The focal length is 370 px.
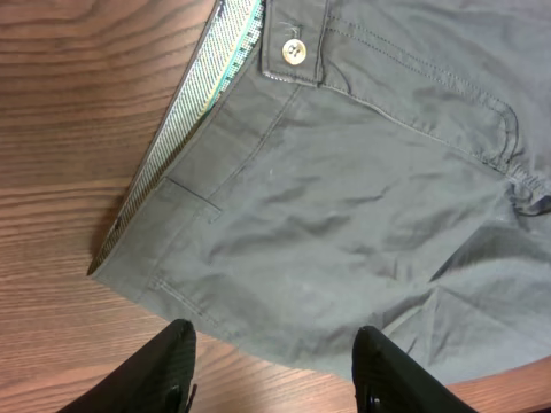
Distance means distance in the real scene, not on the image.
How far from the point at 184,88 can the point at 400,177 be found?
0.568 ft

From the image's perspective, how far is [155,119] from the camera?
244 millimetres

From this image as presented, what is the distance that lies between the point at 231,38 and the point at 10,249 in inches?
8.21

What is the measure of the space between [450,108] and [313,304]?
0.630 ft

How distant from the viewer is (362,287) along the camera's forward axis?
0.33m

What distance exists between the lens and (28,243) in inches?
10.20

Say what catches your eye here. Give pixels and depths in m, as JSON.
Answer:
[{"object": "wooden table", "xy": [35, 230], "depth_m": 0.256}, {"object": "grey-olive shorts", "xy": [390, 196], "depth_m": 0.297}]

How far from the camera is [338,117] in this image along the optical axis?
0.862 ft

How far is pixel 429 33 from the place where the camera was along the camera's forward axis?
0.25m

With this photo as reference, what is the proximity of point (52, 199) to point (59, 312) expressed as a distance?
3.73 inches

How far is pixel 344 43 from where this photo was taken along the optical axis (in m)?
0.24

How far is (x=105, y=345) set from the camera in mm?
305

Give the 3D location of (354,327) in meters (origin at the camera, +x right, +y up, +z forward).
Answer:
(0.073, -0.112, 0.345)

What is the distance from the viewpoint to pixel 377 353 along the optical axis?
0.08 meters

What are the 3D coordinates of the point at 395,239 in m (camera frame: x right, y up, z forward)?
(0.101, -0.027, 0.312)

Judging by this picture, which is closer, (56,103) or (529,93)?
(56,103)

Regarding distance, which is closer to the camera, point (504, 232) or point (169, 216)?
point (169, 216)

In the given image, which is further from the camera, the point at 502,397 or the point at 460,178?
the point at 502,397
